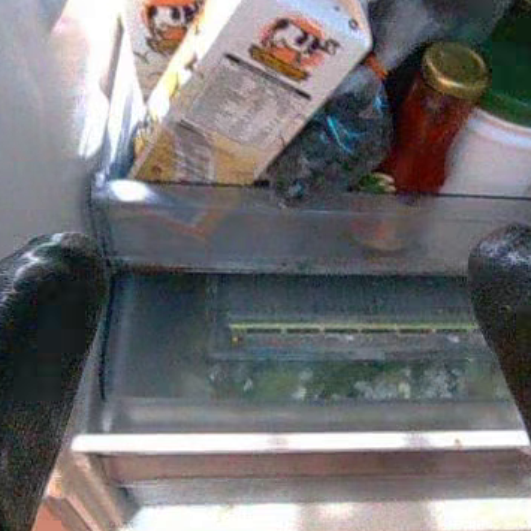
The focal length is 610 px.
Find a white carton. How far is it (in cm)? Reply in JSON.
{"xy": [280, 30], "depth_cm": 28.5}
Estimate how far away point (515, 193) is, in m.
0.39
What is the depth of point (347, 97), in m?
0.34
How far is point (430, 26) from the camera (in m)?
0.34
